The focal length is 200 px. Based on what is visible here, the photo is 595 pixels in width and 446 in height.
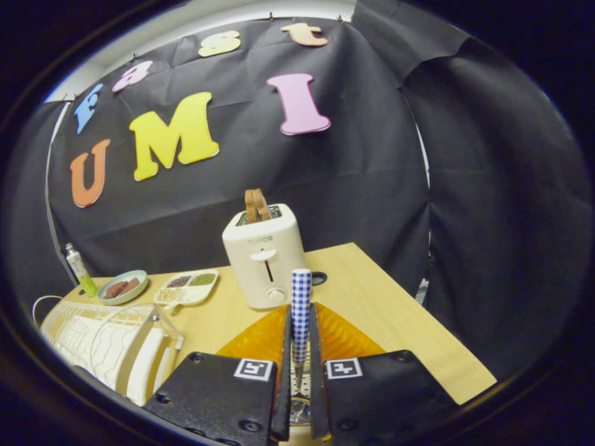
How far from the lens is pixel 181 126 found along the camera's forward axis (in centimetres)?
52.3

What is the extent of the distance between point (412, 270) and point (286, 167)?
2.195ft

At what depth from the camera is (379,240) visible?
2.183 ft

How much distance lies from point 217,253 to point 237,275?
14.21 inches

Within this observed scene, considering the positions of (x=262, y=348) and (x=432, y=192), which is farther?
(x=432, y=192)

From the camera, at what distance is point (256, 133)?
564mm

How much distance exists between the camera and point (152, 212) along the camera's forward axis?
56.4 cm

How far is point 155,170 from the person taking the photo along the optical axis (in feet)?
1.777

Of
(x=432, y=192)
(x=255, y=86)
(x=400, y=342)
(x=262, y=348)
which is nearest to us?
(x=262, y=348)

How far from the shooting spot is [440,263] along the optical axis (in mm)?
615

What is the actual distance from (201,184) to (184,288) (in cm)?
36.7

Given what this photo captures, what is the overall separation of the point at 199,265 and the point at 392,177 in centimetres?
75.1

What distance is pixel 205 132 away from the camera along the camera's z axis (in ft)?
1.783

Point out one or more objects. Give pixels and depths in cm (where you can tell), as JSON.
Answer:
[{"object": "toaster", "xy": [264, 254], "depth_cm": 28.0}, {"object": "desk", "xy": [395, 310], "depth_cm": 25.8}, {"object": "spoon", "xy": [301, 310], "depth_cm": 11.4}, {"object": "dish rack", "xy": [103, 347]}, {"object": "orange plate", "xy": [342, 337]}]

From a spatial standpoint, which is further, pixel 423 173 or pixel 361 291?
pixel 423 173

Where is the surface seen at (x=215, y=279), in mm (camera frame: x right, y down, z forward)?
(-204, 161, 450)

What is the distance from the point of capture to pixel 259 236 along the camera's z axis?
10.91 inches

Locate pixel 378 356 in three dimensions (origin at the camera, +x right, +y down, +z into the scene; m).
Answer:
(0.033, 0.063, 0.058)
